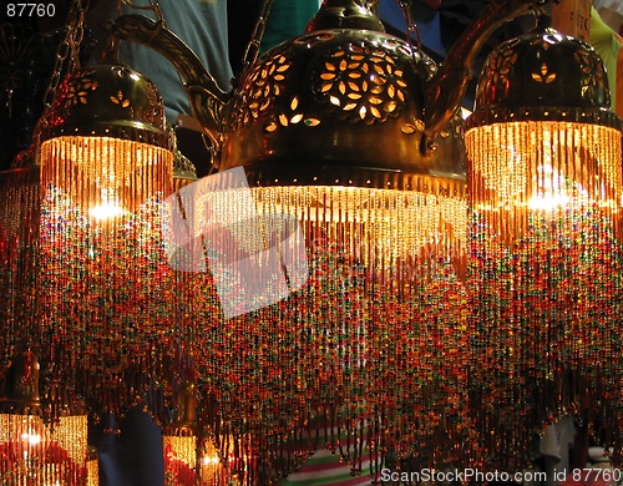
The width of the brass lamp near 106,233 is 0.13 meters.
Judging from the image, the brass lamp near 106,233 is about 0.37 meters long.
